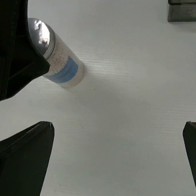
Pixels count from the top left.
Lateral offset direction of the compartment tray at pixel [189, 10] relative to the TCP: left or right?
Right.
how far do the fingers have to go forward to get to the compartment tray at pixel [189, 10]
257 millimetres.
